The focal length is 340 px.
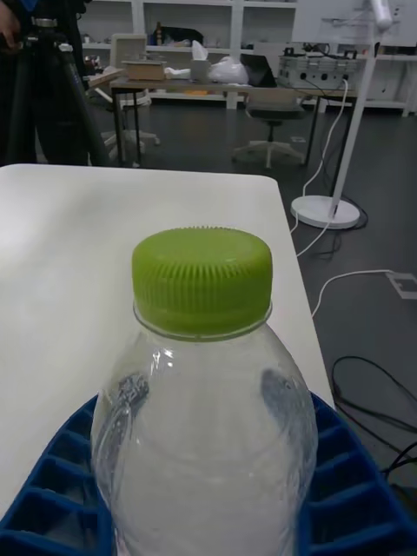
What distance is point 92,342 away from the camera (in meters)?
0.330

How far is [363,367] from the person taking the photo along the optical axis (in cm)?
124.2

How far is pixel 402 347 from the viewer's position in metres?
1.323

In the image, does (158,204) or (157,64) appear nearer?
(158,204)

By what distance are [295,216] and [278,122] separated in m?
1.350

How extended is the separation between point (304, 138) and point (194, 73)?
2.019 metres

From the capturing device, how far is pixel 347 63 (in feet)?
6.668

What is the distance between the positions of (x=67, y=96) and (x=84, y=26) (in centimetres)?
471.6

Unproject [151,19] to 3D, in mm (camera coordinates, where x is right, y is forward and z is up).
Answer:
(-741, 4502, 3469)

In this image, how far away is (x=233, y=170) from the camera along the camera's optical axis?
3051 millimetres

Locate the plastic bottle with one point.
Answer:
(205, 416)

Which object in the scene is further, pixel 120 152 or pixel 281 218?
pixel 120 152

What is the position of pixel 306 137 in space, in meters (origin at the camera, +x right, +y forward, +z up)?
(1.150, 3.946, 1.652)

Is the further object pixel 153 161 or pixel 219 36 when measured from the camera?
pixel 219 36

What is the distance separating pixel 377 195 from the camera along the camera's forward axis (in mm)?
2602

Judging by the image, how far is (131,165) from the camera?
3022 millimetres

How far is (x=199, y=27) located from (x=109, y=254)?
17.202 ft

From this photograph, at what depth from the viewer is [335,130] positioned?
395.8 centimetres
